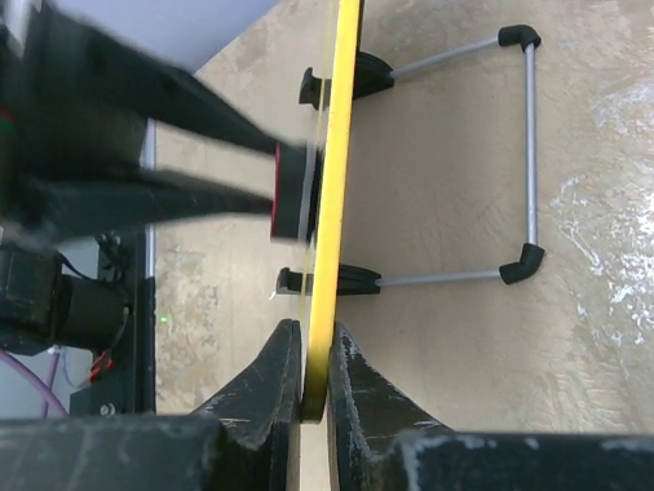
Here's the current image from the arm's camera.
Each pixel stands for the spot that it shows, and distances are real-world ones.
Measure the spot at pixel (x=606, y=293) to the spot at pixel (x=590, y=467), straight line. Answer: Roughly 238 mm in a straight line.
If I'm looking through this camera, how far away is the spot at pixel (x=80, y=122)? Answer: About 168 mm.
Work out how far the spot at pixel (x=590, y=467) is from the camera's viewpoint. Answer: Roughly 32 mm.
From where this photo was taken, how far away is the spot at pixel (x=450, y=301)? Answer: 288 mm or so.
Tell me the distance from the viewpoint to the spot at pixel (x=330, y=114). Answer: I'd say 135 mm.
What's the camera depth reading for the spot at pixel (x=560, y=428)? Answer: The spot at pixel (x=560, y=428) sits about 234 mm away.
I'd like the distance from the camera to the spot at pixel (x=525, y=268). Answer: Approximately 263 mm.
